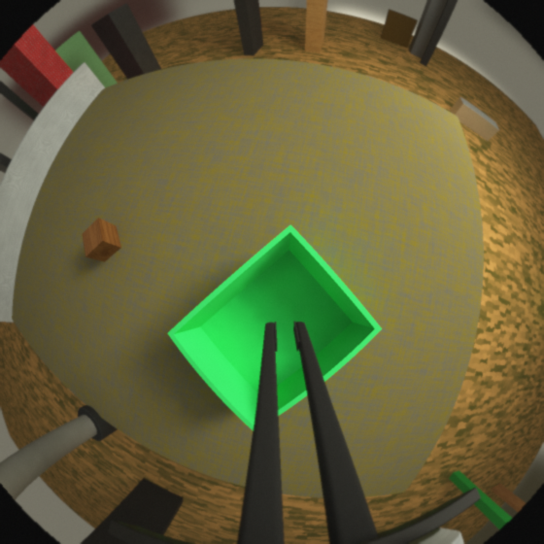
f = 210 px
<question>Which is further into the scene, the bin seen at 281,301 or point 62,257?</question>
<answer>Point 62,257 is the more distant one.</answer>
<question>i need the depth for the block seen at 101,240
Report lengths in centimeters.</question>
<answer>Its depth is about 28 cm.</answer>
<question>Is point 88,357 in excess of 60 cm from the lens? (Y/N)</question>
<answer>N</answer>
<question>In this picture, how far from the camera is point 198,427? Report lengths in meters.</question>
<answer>Point 198,427 sits about 0.28 m away.</answer>
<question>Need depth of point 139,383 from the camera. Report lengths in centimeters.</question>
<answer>The depth is 29 cm.</answer>
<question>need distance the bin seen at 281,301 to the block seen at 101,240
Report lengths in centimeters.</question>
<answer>About 31 cm, straight-line.</answer>
